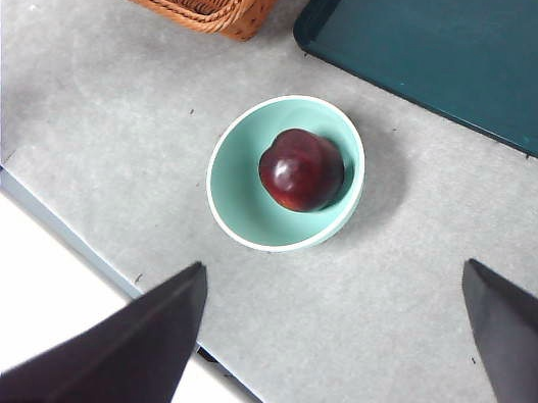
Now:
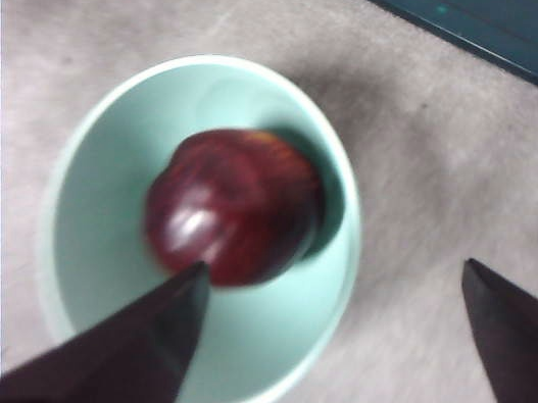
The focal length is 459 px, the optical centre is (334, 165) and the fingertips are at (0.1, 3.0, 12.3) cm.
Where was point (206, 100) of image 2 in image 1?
[286, 120]
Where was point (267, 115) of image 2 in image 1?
[316, 129]
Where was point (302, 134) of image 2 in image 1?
[333, 139]
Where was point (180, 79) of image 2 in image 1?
[275, 108]
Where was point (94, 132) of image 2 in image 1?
[232, 133]
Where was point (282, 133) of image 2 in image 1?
[323, 138]
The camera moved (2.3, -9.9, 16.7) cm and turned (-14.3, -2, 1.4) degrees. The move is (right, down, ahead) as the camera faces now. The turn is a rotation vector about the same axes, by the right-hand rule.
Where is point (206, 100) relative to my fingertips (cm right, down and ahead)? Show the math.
Same point in image 1: (286, 120)
Lens distortion: small
Corrected for the turn = (286, 120) rotated by (14.3, 2, -1.4) degrees = (297, 0)
Disparity in y = 0 - 100 = -100 px
Pixels from centre = 0 - 165 = -165 px
Depth = (focal length * move down - pixels from centre * move ahead) / disparity = (459 * (-9.9) - (-165) * 16.7) / (-100) = (-4544.1 - (-2755.5)) / (-100) = -1788.6 / (-100) = 17.9 cm
Right of the camera = (x - centre x) * depth / focal length = (206 - 334) * 17.9 / 459 = -5.0 cm
Down from the camera = (y - centre y) * depth / focal length = (100 - 165) * 17.9 / 459 = -2.5 cm
Offset = (right, down, depth) - fingertips = (-5.0, -2.5, 17.9) - (0.1, 3.0, 12.3) = (-5.1, -5.5, 5.6) cm
Between the fingers? no
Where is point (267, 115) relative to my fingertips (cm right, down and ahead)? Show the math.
Same point in image 1: (316, 129)
Lens distortion: small
Corrected for the turn = (316, 129) rotated by (14.3, 2, -1.4) degrees = (329, 9)
Disparity in y = 9 - 115 = -106 px
Pixels from centre = 9 - 165 = -156 px
Depth = (focal length * move down - pixels from centre * move ahead) / disparity = (459 * (-9.9) - (-156) * 16.7) / (-106) = (-4544.1 - (-2605.2)) / (-106) = -1938.9 / (-106) = 18.3 cm
Right of the camera = (x - centre x) * depth / focal length = (267 - 334) * 18.3 / 459 = -2.7 cm
Down from the camera = (y - centre y) * depth / focal length = (115 - 165) * 18.3 / 459 = -2.0 cm
Offset = (right, down, depth) - fingertips = (-2.7, -2.0, 18.3) - (0.1, 3.0, 12.3) = (-2.8, -5.0, 6.0) cm
Between the fingers? no
